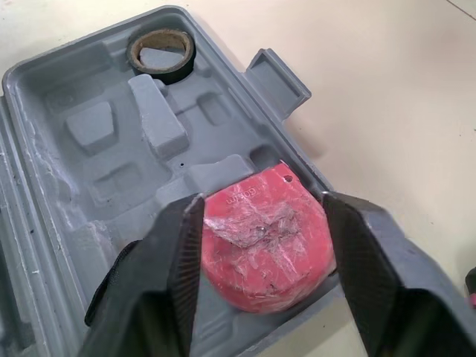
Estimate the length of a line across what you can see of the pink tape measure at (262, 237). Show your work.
Actual size ≈ 5.7 cm
Opposite edges: (235, 183), (295, 303)
Size in pixels = √((295 - 235)² + (303 - 183)²) = 134 px
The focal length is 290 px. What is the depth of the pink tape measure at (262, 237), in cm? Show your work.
Depth = focal length × actual size / size in pixels = 290 × 5.7 / 134 = 12.3 cm
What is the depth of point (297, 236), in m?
0.120
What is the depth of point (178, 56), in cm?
18.5
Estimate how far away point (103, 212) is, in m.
0.146
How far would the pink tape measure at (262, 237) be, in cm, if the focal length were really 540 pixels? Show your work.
Depth = focal length × actual size / size in pixels = 540 × 5.7 / 134 = 23.0 cm
